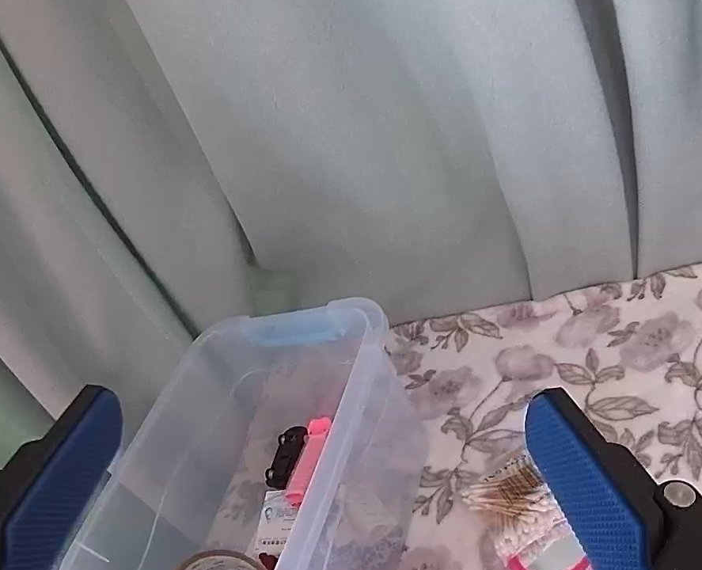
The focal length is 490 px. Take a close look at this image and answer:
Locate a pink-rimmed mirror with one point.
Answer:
[548, 568]

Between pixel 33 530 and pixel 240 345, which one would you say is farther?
pixel 240 345

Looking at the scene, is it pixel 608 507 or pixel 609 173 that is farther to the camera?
pixel 609 173

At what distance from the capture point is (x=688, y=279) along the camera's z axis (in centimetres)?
40.2

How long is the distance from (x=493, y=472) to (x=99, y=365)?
15.37 inches

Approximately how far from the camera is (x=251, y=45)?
32.6 centimetres

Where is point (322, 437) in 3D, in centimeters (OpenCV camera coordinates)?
(-2.7, 15.3, 47.0)

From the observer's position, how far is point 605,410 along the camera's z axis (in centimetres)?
36.7

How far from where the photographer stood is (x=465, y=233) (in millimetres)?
453

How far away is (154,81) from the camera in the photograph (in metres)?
0.40

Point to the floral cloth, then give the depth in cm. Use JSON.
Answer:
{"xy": [666, 401], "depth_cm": 33.6}

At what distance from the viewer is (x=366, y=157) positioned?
394 mm

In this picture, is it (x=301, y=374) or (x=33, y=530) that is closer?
(x=33, y=530)

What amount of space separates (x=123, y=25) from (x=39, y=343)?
307 mm

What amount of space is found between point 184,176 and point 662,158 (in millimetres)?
438

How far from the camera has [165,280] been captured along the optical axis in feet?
1.63

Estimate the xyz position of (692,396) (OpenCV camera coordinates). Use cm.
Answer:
(28.5, 9.8, 32.3)

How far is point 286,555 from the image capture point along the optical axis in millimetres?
234

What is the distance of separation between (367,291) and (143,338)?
246 mm
